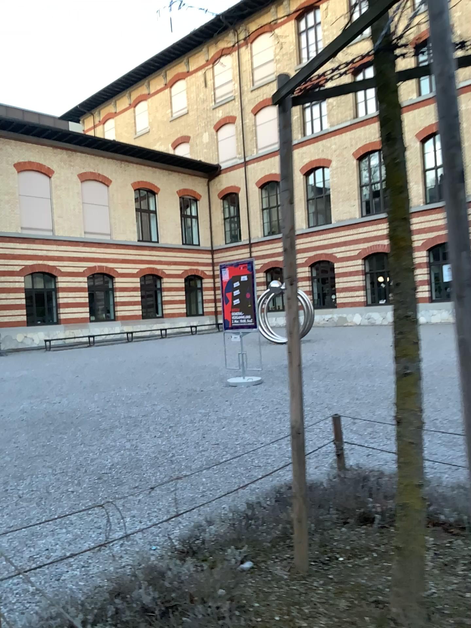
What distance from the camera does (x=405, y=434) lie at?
220cm

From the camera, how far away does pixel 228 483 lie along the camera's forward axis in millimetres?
4449

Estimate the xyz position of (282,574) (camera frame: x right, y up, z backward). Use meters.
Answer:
(0.24, -1.34, -2.62)

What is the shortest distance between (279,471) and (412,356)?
2440 millimetres

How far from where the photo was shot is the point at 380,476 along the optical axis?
354cm

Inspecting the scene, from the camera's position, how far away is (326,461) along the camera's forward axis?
4152 mm

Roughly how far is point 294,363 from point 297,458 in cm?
52

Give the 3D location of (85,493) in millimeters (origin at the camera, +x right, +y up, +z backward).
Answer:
(-1261, -1579, -4430)

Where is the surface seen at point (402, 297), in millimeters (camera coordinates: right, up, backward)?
(671, 41, -2084)

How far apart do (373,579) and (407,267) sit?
1.59 metres

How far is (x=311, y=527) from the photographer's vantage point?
3152mm

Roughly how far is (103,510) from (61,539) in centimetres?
58

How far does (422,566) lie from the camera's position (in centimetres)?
227

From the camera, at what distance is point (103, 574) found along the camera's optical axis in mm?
2816

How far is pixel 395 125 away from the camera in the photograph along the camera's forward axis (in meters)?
2.14

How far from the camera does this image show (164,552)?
2.87 m
